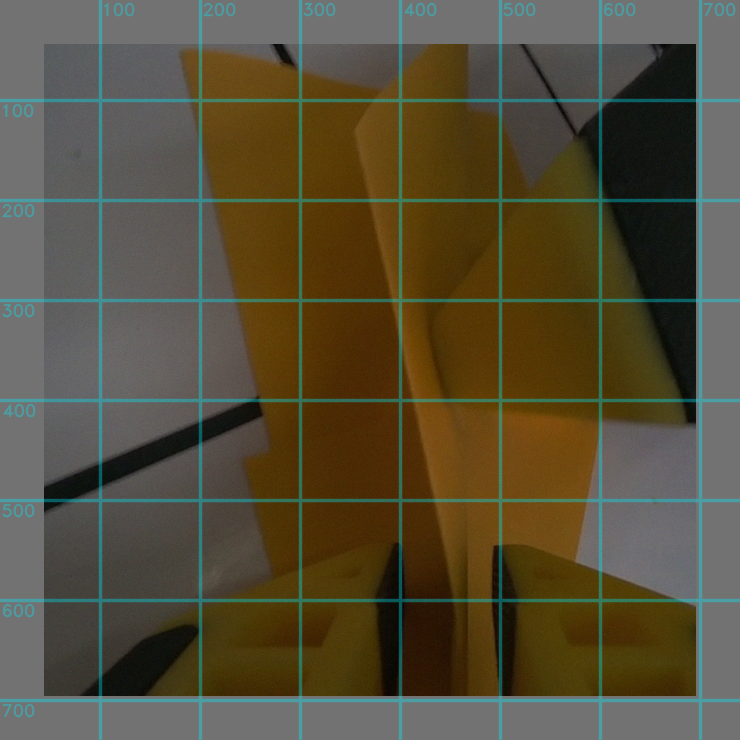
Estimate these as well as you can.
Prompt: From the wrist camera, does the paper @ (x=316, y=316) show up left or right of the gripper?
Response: left

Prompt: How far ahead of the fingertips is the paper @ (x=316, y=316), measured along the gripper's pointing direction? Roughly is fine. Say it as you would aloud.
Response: four centimetres

